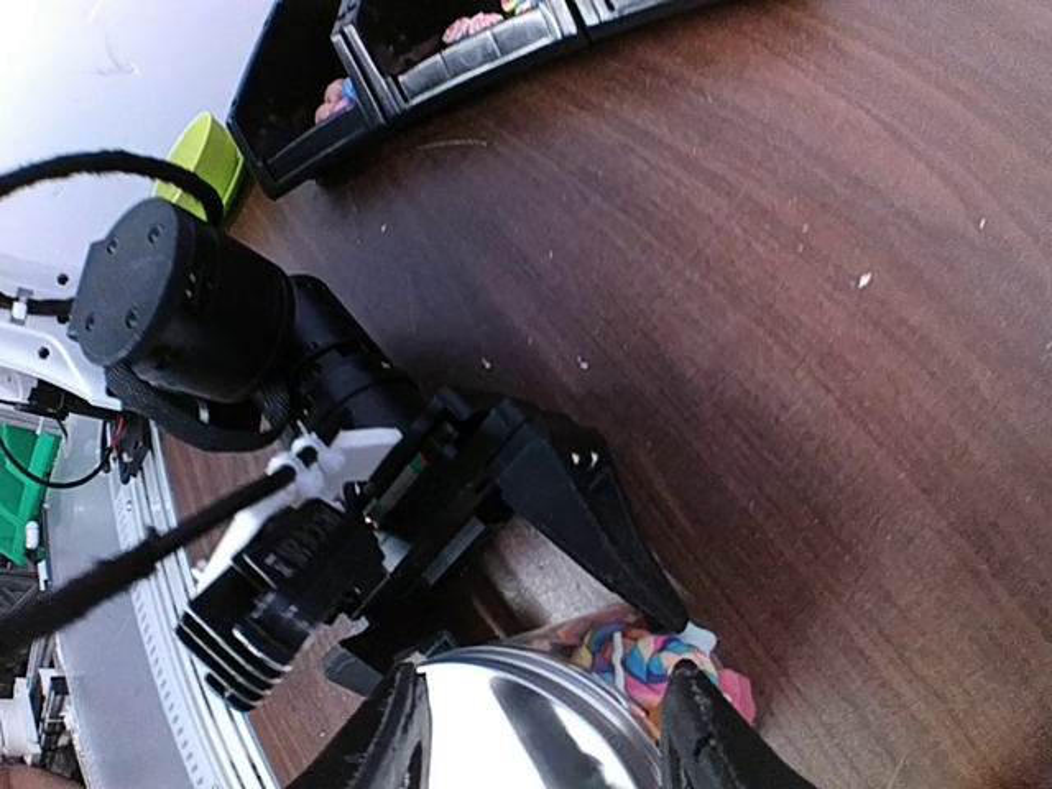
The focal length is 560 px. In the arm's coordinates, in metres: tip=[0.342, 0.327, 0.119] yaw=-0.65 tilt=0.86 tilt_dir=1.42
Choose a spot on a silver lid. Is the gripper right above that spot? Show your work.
Silver lid: at (520, 719)
Spot straight below the gripper: (572, 677)
Offset right in the image: about -0.014 m
Offset up in the image: about -0.010 m
Image right, in the arm's axes = (cos(yaw), sin(yaw)) = (cos(-0.65), sin(-0.65)) = (0.796, -0.605)
Image up, in the arm's axes = (-sin(yaw), cos(yaw)) = (0.605, 0.796)
Move = offset right * image right + offset up * image up = -0.014 * (0.796, -0.605) + (-0.010) * (0.605, 0.796) = (-0.017, 0.001) m
Goal = tip + move = (0.342, 0.327) + (-0.017, 0.001) = (0.325, 0.328) m
Length of the move = sqrt((-0.017)^2 + 0.001^2) = 0.017 m
Lined up (within 0.02 m)? 0.017 < 0.02, so yes
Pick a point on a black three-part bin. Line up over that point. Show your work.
Black three-part bin: at (385, 45)
Spot straight below the gripper: (572, 677)
Offset right in the image: about -0.116 m
Offset up in the image: about 0.295 m
Image right, in the arm's axes = (cos(yaw), sin(yaw)) = (cos(-0.65), sin(-0.65)) = (0.796, -0.605)
Image up, in the arm's axes = (-sin(yaw), cos(yaw)) = (0.605, 0.796)
Move = offset right * image right + offset up * image up = -0.116 * (0.796, -0.605) + 0.295 * (0.605, 0.796) = (0.086, 0.305) m
Goal = tip + move = (0.342, 0.327) + (0.086, 0.305) = (0.428, 0.632) m
Length of the move = sqrt(0.086^2 + 0.305^2) = 0.317 m
Lined up before moving (within 0.02 m)? 0.317 >= 0.02, so no
